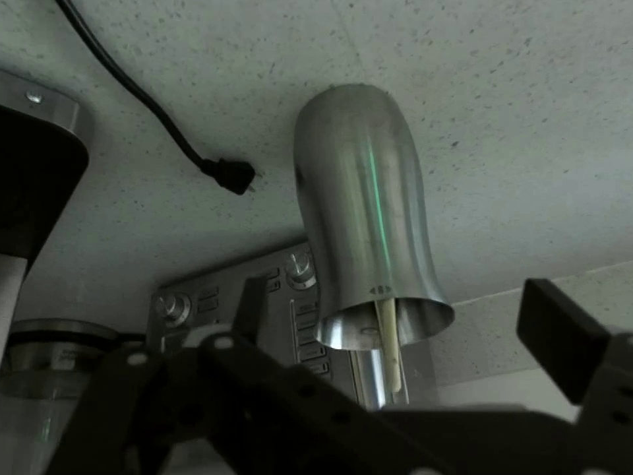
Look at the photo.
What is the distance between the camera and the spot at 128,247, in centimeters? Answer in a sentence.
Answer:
Measured from the camera, the spot at 128,247 is 46.2 cm away.
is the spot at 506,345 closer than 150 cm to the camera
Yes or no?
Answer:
Yes.
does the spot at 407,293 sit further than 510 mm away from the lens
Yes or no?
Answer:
No.
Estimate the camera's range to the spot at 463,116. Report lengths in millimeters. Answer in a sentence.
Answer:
The depth of the spot at 463,116 is 354 mm.
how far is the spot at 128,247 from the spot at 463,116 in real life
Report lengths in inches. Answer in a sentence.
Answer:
The vector from the spot at 463,116 to the spot at 128,247 has a length of 12.7 in.
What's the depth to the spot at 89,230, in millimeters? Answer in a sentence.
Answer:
The distance between the lens and the spot at 89,230 is 430 mm.
